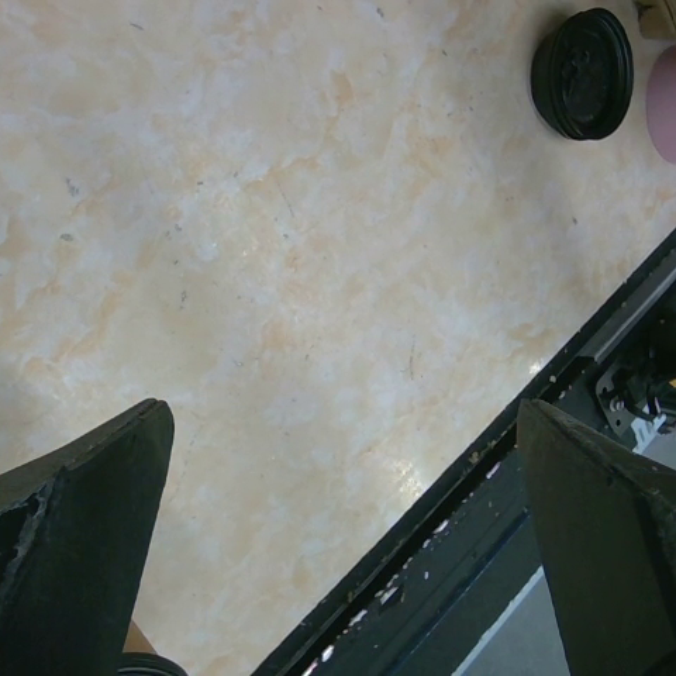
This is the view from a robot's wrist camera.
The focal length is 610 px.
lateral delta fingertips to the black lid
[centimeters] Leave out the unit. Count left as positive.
-18.4
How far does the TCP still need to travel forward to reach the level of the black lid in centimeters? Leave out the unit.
37.3
